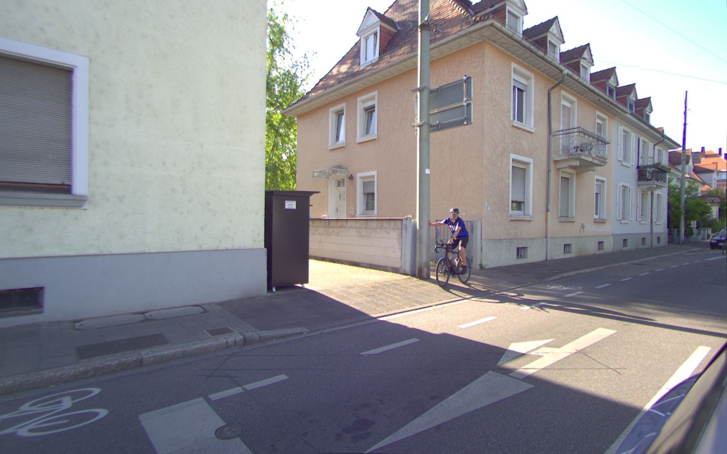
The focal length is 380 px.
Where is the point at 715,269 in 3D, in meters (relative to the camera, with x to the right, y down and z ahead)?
(12.51, 1.58, 13.17)

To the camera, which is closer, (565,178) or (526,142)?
(526,142)

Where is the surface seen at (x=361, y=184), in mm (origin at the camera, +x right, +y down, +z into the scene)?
(105, -1633, 16875)

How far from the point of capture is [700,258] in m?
17.4

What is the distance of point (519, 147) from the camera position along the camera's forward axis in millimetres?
13577

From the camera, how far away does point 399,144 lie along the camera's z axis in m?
15.0

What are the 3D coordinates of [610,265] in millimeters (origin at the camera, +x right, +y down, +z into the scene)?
(9279, 1496, 13830)

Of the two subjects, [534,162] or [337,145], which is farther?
[337,145]

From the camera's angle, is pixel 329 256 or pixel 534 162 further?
pixel 534 162

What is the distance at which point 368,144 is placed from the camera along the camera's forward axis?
16.4m

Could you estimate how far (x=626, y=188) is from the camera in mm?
22208

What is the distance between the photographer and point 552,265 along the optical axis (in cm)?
1283

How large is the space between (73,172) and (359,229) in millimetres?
7405

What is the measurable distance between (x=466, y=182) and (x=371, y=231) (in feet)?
12.8

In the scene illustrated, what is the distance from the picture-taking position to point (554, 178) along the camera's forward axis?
15430 mm

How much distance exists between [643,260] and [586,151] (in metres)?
5.54

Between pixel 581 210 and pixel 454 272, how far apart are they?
37.3 ft

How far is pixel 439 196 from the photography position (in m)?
13.5

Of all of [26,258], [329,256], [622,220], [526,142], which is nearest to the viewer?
[26,258]

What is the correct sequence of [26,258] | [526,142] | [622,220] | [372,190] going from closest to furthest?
[26,258], [526,142], [372,190], [622,220]

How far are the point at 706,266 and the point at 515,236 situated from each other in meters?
7.55

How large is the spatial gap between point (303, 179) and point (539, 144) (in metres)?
11.7

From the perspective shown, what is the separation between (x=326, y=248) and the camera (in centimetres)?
1286
